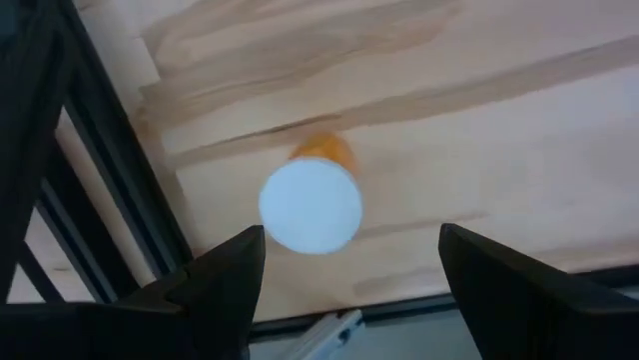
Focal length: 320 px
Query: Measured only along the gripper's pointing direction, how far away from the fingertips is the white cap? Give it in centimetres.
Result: 3.4
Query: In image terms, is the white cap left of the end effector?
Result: Yes.
